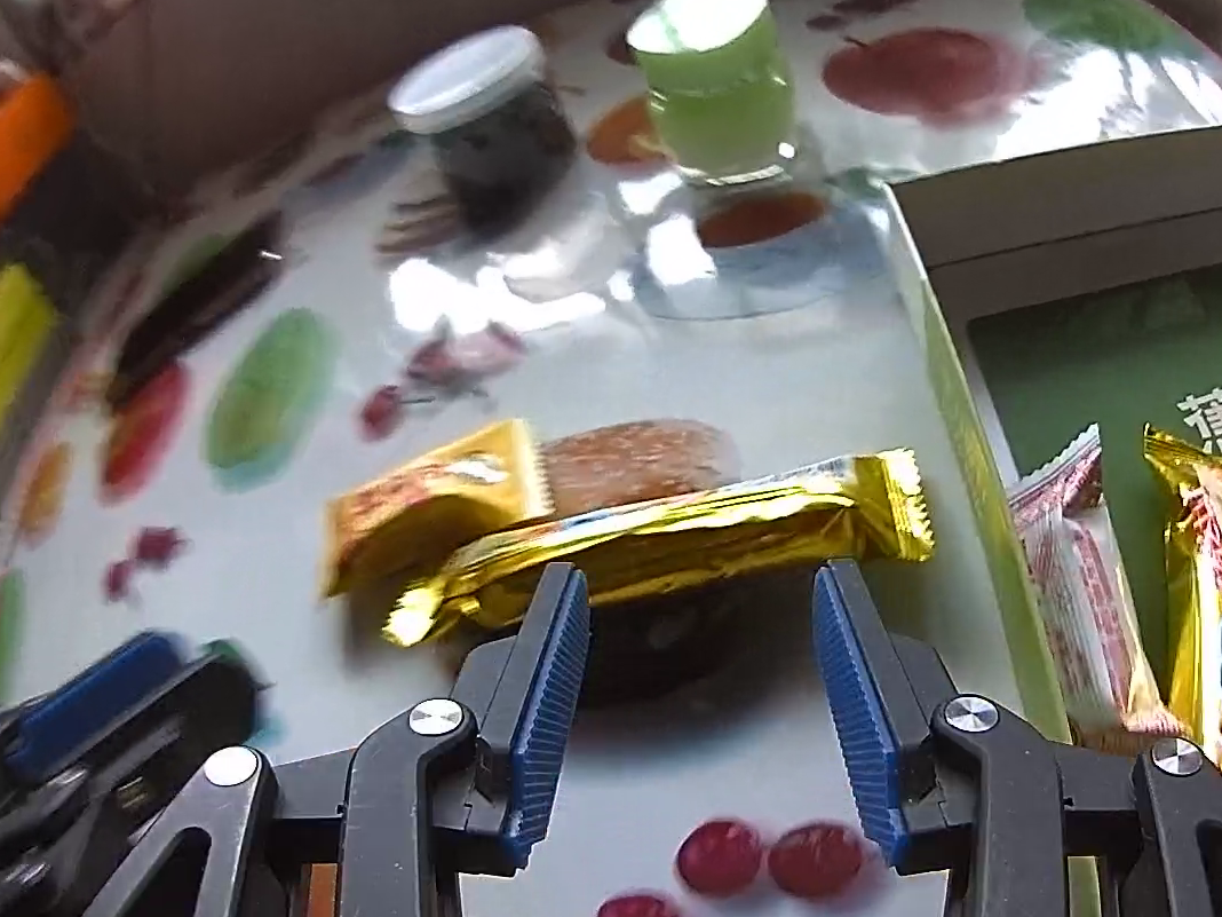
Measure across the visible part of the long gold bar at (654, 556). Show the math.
True size ≈ 2.2 cm
Opposite edges: (645, 501), (661, 596)
Size in the image = √((661 - 645)² + (596 - 501)²) = 96 px
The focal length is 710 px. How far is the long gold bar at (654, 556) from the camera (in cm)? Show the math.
Depth = focal length × true size / size in the image = 710 × 2.2 / 96 = 16.3 cm
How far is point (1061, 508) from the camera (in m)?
0.12
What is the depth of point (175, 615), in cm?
21.1
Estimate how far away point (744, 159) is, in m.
0.25
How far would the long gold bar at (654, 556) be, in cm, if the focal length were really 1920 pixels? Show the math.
Depth = focal length × true size / size in the image = 1920 × 2.2 / 96 = 44.0 cm
